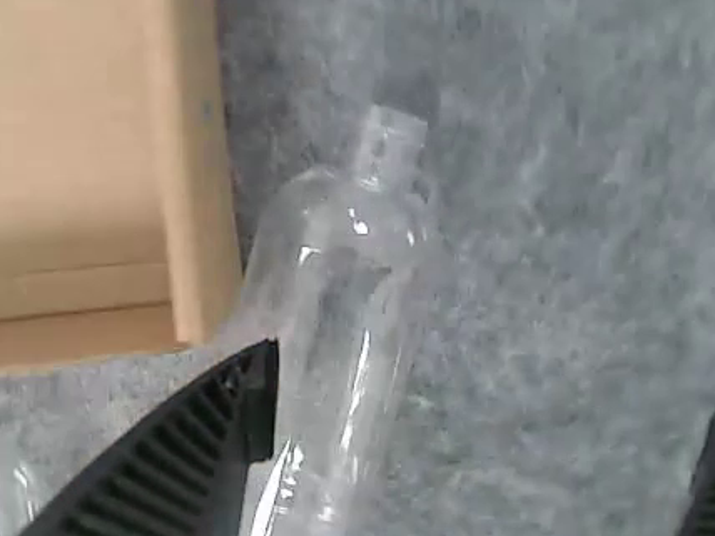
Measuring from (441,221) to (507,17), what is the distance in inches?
2.18

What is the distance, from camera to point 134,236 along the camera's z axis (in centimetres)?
20.3

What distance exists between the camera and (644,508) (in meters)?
0.208

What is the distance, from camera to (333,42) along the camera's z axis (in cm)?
19.5

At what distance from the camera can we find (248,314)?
203 mm

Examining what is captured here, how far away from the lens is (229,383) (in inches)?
4.72

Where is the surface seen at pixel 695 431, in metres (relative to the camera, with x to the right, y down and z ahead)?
(0.091, 0.044, 0.205)

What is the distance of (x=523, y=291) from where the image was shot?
201 mm

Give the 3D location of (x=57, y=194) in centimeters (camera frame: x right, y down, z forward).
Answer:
(-8.0, -2.0, 20.2)

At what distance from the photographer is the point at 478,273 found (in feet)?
0.659

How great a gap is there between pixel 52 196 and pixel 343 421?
0.325 ft

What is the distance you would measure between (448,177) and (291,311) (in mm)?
55

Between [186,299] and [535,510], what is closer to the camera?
[186,299]

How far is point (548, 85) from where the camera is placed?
19.5cm

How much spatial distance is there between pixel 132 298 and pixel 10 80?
6.6 centimetres
